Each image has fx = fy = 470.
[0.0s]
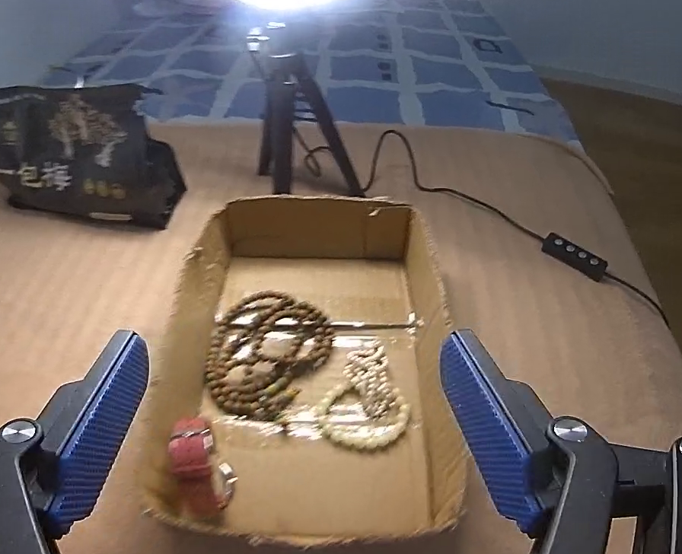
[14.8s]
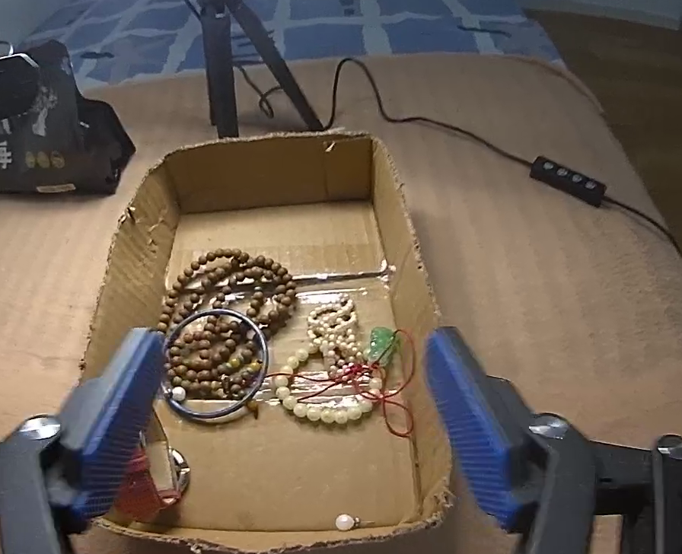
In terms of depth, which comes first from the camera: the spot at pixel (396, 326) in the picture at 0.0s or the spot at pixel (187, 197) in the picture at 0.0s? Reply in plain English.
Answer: The nearer one is the spot at pixel (396, 326) in the picture at 0.0s.
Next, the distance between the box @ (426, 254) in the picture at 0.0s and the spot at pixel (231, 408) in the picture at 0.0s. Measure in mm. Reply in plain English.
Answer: Close to 178 mm.
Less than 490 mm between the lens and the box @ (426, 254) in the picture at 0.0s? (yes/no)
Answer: yes
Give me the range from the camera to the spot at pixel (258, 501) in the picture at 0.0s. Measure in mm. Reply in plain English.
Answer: I'd say 263 mm.
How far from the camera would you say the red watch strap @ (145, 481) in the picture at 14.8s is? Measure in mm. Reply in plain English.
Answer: 182 mm from the camera.
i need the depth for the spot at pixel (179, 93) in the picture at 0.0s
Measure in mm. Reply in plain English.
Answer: Roughly 664 mm.
